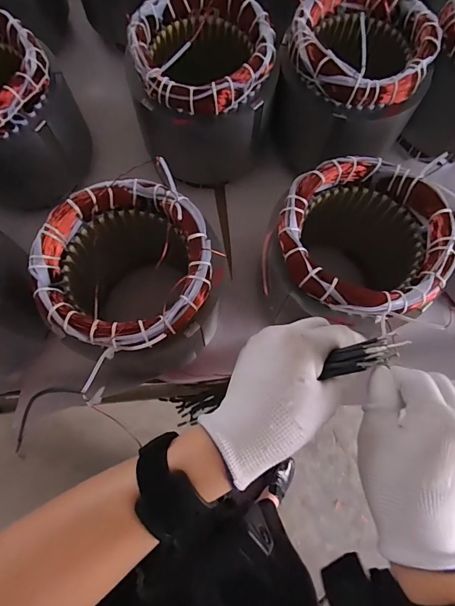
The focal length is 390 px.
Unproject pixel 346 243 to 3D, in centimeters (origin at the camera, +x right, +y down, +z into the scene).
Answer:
(14.9, -7.5, 48.6)

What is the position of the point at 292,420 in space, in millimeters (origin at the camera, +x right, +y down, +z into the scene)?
(39, 71, 237)

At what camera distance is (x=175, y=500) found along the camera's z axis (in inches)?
9.08

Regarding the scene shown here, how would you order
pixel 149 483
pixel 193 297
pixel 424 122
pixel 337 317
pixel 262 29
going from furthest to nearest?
1. pixel 424 122
2. pixel 262 29
3. pixel 337 317
4. pixel 193 297
5. pixel 149 483

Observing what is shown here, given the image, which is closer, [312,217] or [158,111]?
[158,111]

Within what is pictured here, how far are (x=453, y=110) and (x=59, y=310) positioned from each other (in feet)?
1.526

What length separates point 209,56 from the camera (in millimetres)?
443

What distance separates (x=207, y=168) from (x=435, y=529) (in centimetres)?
39.4

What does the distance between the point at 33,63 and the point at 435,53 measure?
0.377 meters

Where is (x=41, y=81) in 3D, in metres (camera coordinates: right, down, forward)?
(-0.176, -0.209, 0.360)

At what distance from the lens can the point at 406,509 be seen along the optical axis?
23.5 centimetres

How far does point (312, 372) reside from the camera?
245mm

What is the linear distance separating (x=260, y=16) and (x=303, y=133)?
119 millimetres

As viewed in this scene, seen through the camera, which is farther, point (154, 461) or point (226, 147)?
point (226, 147)

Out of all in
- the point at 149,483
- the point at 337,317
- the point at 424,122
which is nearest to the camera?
the point at 149,483

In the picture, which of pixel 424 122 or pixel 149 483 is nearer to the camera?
pixel 149 483

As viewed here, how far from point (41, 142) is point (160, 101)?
0.411 ft

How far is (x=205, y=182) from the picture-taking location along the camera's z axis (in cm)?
47.9

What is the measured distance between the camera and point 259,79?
0.363 m

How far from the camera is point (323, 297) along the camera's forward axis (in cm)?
29.9

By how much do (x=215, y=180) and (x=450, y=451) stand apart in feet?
1.240

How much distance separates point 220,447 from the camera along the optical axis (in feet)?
0.762

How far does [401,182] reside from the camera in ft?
1.075
